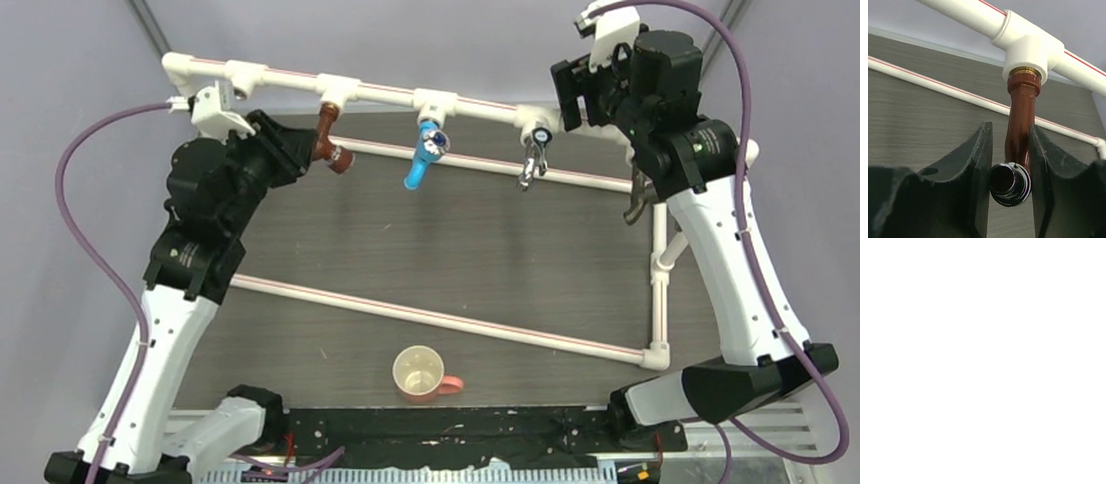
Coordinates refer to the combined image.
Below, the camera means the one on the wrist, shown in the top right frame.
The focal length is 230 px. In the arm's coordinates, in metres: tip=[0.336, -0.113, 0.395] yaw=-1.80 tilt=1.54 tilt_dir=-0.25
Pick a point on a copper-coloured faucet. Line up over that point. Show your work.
Copper-coloured faucet: pixel (1020, 115)
Spot straight below the gripper: (893, 219)
Error right in the picture ≈ 0.012 m
Error up in the picture ≈ 0.016 m
Picture right, in the arm's axes = (cos(yaw), sin(yaw)) = (cos(-1.80), sin(-1.80)) = (-0.227, -0.974)
Picture up, in the arm's axes = (-sin(yaw), cos(yaw)) = (0.974, -0.227)
Move = error right × picture right + error up × picture up = 0.012 × (-0.227, -0.974) + 0.016 × (0.974, -0.227) = (0.013, -0.015) m
Goal = tip + move = (0.336, -0.113) + (0.013, -0.015) = (0.349, -0.128) m
Length of the move = √(0.013² + (-0.015)²) = 0.01985 m
Already lined up (within 0.02 m)? 0.01985 < 0.02, so yes
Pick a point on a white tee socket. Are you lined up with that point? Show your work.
White tee socket: pixel (1026, 46)
Spot straight below the gripper: (893, 219)
Error right in the picture ≈ 0.008 m
Error up in the picture ≈ 0.076 m
Picture right, in the arm's axes = (cos(yaw), sin(yaw)) = (cos(-1.80), sin(-1.80)) = (-0.227, -0.974)
Picture up, in the arm's axes = (-sin(yaw), cos(yaw)) = (0.974, -0.227)
Move = error right × picture right + error up × picture up = 0.008 × (-0.227, -0.974) + 0.076 × (0.974, -0.227) = (0.072, -0.025) m
Goal = tip + move = (0.336, -0.113) + (0.072, -0.025) = (0.408, -0.138) m
Length of the move = √(0.072² + (-0.025)²) = 0.076 m
Lined up (within 0.02 m)? 0.076 ≥ 0.02, so no
